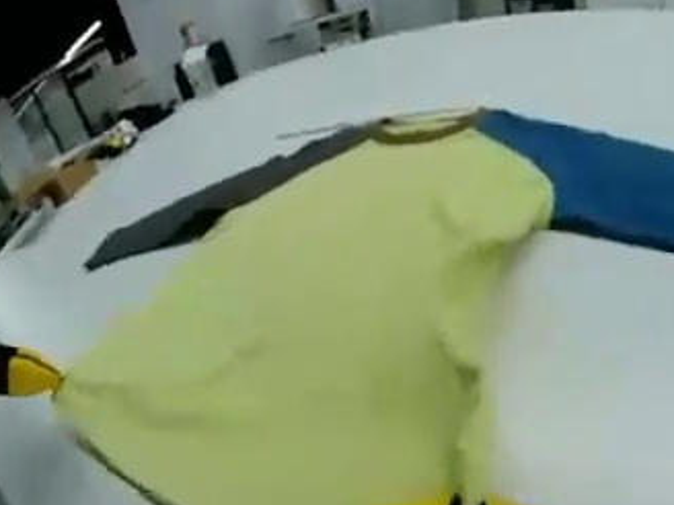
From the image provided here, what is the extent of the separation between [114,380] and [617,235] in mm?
364

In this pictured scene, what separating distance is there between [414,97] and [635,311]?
0.443 m

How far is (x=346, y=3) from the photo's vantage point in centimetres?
227.8

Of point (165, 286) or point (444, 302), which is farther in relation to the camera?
point (165, 286)

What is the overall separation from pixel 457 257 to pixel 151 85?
11.813 ft

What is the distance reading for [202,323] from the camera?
31.2 centimetres

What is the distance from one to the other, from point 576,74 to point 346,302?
43.4 cm

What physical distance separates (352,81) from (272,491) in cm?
70.6

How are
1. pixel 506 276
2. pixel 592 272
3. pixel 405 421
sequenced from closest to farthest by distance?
pixel 405 421, pixel 592 272, pixel 506 276

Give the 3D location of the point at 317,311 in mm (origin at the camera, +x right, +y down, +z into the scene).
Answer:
(-12, 36, 269)

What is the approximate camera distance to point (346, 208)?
1.176 ft

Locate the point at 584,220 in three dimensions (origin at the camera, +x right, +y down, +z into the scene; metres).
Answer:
(0.155, -0.023, 0.245)

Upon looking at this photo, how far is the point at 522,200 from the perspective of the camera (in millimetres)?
278

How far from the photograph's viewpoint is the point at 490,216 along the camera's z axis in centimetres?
27.3

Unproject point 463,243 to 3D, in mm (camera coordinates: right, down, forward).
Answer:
(77, -6, 259)

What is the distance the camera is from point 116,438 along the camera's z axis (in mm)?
249

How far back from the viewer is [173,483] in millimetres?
206

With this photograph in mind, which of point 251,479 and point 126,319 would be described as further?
point 126,319

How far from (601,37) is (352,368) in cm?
68.6

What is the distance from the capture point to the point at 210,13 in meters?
2.576

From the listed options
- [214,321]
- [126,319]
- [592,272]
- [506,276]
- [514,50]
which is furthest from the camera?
[514,50]

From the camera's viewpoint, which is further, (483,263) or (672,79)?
(672,79)

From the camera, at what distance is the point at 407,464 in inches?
6.24
